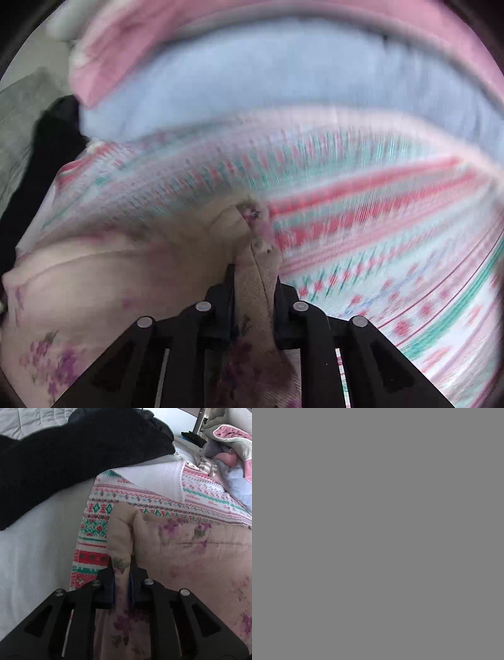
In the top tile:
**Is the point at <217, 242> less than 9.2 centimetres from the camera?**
no

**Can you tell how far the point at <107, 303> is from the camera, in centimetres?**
10.8 centimetres

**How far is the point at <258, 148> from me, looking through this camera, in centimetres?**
18.7 centimetres

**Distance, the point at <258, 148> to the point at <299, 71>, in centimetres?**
9.7 centimetres

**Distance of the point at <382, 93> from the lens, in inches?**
5.5 inches

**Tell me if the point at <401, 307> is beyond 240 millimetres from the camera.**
no

